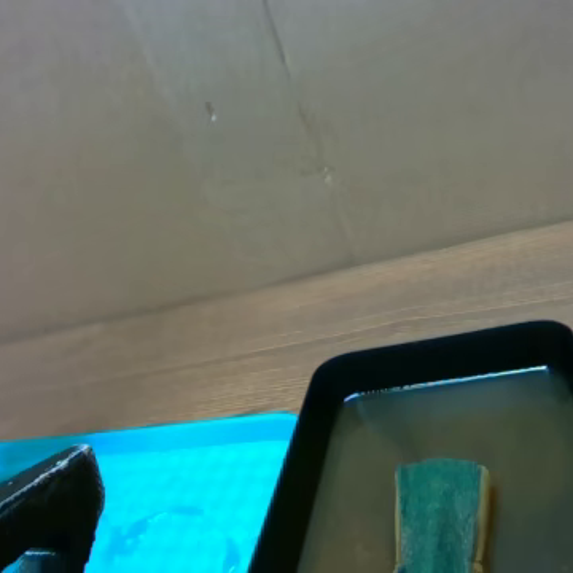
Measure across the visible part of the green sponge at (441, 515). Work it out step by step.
Physical span: about 4.7 cm
Edges: (395, 515), (487, 515)
Span in the image = 487 - 395 = 92 px
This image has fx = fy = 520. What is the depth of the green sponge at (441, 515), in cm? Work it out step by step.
Distance = focal length * physical span / span in the image = 520 * 4.7 / 92 = 26.6 cm
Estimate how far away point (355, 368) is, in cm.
39.9
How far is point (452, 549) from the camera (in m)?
0.243
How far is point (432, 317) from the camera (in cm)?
48.9
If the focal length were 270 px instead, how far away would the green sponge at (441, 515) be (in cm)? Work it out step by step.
Distance = focal length * physical span / span in the image = 270 * 4.7 / 92 = 13.8 cm
